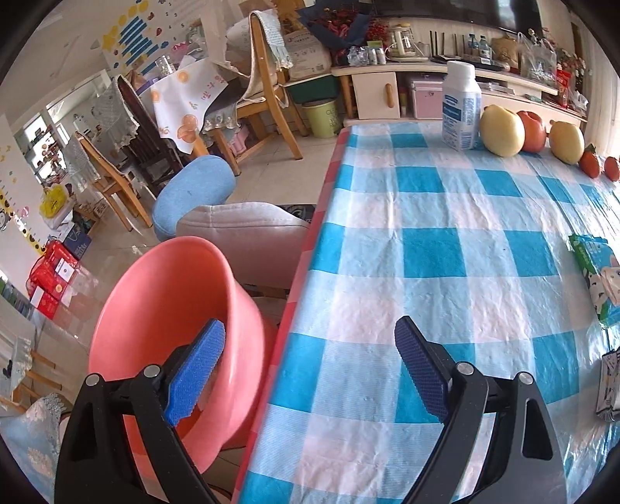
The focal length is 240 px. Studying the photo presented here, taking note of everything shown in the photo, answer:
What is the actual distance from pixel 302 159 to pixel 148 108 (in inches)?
36.03

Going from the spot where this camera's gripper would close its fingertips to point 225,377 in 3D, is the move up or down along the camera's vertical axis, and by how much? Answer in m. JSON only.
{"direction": "down", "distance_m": 0.032}

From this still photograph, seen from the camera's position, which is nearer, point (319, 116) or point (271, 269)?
point (271, 269)

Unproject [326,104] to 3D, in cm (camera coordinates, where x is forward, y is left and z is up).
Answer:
(120.7, -8.9, 90.4)

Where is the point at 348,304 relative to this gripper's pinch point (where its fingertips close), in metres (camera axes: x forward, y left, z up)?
(0.053, -0.029, -0.003)

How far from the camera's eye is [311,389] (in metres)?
0.148

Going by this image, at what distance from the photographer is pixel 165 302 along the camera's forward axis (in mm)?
249

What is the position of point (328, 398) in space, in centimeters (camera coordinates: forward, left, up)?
(14.2, -1.1, -9.7)

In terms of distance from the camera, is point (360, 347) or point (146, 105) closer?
point (360, 347)

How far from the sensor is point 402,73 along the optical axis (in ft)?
3.091

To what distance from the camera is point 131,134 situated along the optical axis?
808mm

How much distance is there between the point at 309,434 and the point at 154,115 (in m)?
1.307

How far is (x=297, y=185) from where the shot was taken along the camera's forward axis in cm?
115.9

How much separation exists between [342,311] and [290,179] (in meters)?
1.124

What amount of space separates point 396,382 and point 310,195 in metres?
1.011

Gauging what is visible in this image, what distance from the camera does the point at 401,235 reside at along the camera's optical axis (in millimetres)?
213

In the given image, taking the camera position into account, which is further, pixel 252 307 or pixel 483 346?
pixel 252 307

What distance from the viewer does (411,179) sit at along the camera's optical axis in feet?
0.858

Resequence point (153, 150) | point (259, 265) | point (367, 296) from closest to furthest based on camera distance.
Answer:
point (367, 296)
point (259, 265)
point (153, 150)

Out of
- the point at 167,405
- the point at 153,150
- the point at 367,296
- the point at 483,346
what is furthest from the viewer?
the point at 153,150

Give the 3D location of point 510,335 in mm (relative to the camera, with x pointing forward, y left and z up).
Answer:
(126, -150, -60)

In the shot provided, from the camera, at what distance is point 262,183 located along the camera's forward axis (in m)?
1.255

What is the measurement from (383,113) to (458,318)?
133.7 cm

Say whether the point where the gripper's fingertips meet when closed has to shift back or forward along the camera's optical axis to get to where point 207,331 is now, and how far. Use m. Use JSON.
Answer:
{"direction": "back", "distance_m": 0.035}

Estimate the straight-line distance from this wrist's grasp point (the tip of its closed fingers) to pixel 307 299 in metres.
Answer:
0.060

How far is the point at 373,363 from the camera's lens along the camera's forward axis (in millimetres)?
150

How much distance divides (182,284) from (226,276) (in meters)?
0.126
